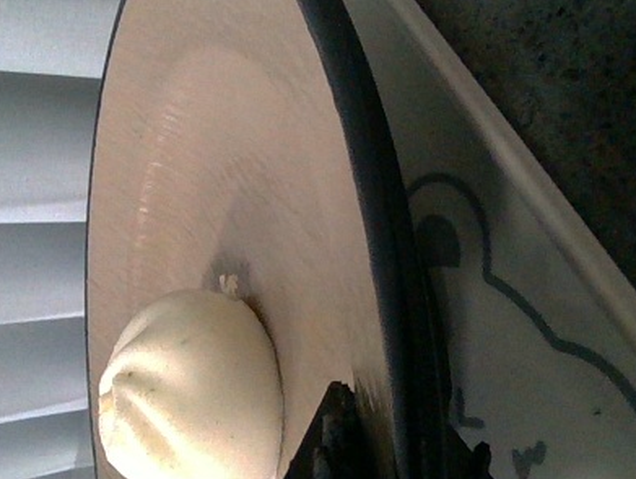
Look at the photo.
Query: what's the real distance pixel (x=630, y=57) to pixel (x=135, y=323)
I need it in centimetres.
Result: 12.0 centimetres
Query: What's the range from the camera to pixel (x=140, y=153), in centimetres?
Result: 21.8 centimetres
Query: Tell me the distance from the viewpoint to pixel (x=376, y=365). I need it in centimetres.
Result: 7.6 centimetres
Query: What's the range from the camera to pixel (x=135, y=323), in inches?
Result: 6.2 inches
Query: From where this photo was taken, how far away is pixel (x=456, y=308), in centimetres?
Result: 13.6 centimetres
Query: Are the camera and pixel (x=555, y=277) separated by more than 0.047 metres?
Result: yes
